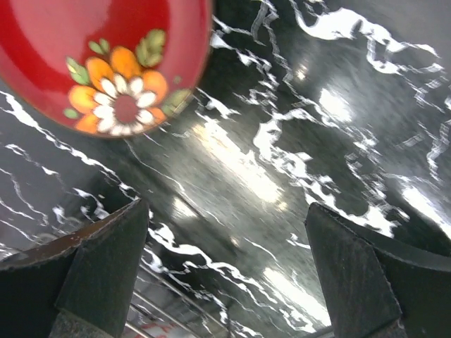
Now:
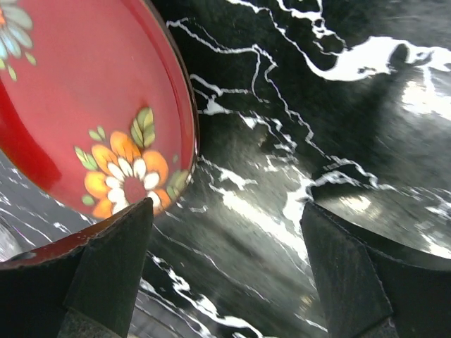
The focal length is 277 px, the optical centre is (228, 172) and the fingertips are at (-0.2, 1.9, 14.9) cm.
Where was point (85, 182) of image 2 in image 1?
[71, 95]
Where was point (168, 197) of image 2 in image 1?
[162, 114]
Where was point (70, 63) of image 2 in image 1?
out of view
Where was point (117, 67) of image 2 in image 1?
out of view
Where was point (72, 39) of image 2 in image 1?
out of view
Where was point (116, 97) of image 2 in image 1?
[130, 13]
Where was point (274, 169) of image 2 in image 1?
[254, 102]
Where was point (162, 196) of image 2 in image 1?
[156, 114]
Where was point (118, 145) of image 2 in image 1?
[119, 61]
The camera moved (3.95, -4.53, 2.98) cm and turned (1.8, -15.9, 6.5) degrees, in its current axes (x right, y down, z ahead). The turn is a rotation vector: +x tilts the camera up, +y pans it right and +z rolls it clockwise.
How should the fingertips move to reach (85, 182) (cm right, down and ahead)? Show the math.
In image 1: (71, 95)
Lens distortion: small
Without the rotation = (71, 95) rotated by (-1.8, 15.9, -6.5) degrees = (155, 124)
Shift in x = 155 - 85 = 70 px
Pixels from centre = 155 - 228 = -73 px
Depth = (focal length × move right - pixels from centre × move ahead) / shift = (277 × 3.95 - (-73) × 2.98) / 70 = (1094.15 - (-217.54)) / 70 = 1311.69 / 70 = 18.7 cm
Right of the camera = (x - centre x) × depth / focal length = (85 - 228) × 18.7 / 277 = -9.7 cm
Down from the camera = (y - centre y) × depth / focal length = (182 - 172) × 18.7 / 277 = 0.7 cm
Offset = (right, down, depth) - fingertips = (-9.7, 0.7, 18.7) - (-0.2, 1.9, 14.9) = (-9.5, -1.2, 3.8) cm
Between the fingers? no
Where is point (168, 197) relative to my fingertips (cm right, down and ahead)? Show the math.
In image 1: (162, 114)
Lens distortion: small
Without the rotation = (162, 114) rotated by (-1.8, 15.9, -6.5) degrees = (235, 128)
Shift in y = 128 - 197 = -69 px
Pixels from centre = 128 - 172 = -44 px
Depth = (focal length × move down - pixels from centre × move ahead) / shift = (277 × (-4.53) - (-44) × 2.98) / (-69) = (-1254.81 - (-131.12)) / (-69) = -1123.69 / (-69) = 16.3 cm
Right of the camera = (x - centre x) × depth / focal length = (168 - 228) × 16.3 / 277 = -3.5 cm
Down from the camera = (y - centre y) × depth / focal length = (197 - 172) × 16.3 / 277 = 1.5 cm
Offset = (right, down, depth) - fingertips = (-3.5, 1.5, 16.3) - (-0.2, 1.9, 14.9) = (-3.3, -0.4, 1.4) cm
Between the fingers? maybe
